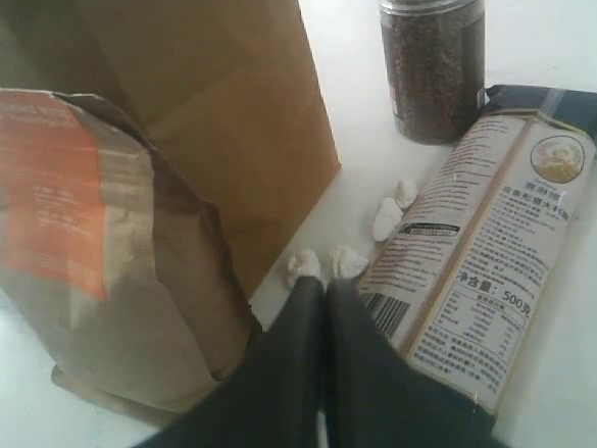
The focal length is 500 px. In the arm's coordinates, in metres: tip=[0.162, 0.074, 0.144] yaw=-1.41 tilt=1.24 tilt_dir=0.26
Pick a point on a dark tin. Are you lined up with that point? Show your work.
Dark tin: at (430, 51)
Going straight down, the gripper lands: below the image
Offset right in the image ≈ 0.059 m
Offset up in the image ≈ 0.255 m
Image right, in the arm's axes = (cos(yaw), sin(yaw)) = (cos(-1.41), sin(-1.41)) = (0.160, -0.987)
Image up, in the arm's axes = (-sin(yaw), cos(yaw)) = (0.987, 0.160)
Move = offset right * image right + offset up * image up = 0.059 * (0.160, -0.987) + 0.255 * (0.987, 0.160) = (0.261, -0.017) m
Target = tip + move = (0.162, 0.074) + (0.261, -0.017) = (0.423, 0.057) m
Length of the move = sqrt(0.261^2 + (-0.017)^2) = 0.262 m
Lined up (within 0.02 m)? 0.262 >= 0.02, so no
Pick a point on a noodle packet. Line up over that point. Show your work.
Noodle packet: at (484, 243)
Going straight down, the gripper lands: below the image
Offset right in the image ≈ 0.060 m
Offset up in the image ≈ 0.118 m
Image right, in the arm's axes = (cos(yaw), sin(yaw)) = (cos(-1.41), sin(-1.41)) = (0.160, -0.987)
Image up, in the arm's axes = (-sin(yaw), cos(yaw)) = (0.987, 0.160)
Move = offset right * image right + offset up * image up = 0.060 * (0.160, -0.987) + 0.118 * (0.987, 0.160) = (0.126, -0.040) m
Target = tip + move = (0.162, 0.074) + (0.126, -0.040) = (0.288, 0.034) m
Length of the move = sqrt(0.126^2 + (-0.040)^2) = 0.132 m
Lined up before moving (within 0.02 m)? 0.132 >= 0.02, so no
